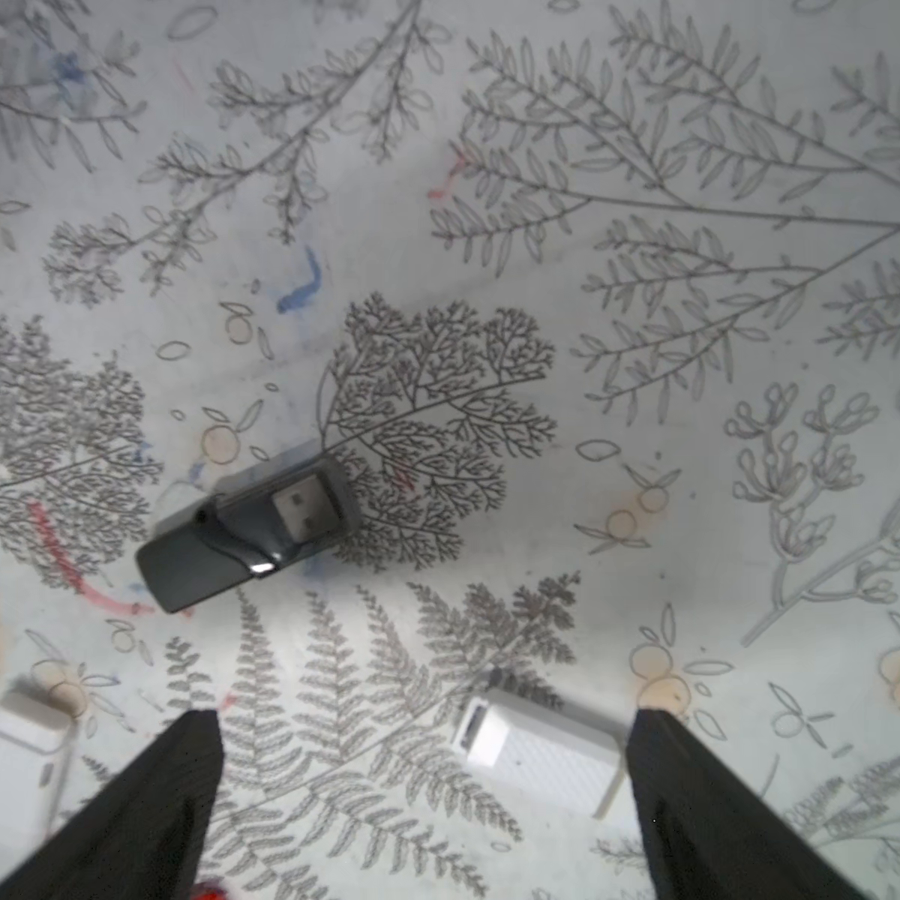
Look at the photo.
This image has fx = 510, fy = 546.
How far from the camera would you say the dark flash drive at [249, 533] is, in centimetres? Format: JSON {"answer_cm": 11.5}
How far from the camera would you say the white flash drive at [538, 759] is, in centimetres? Format: JSON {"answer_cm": 12.9}
how wide the dark flash drive at [249, 533] is, in centimetres? Format: JSON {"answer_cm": 2.1}
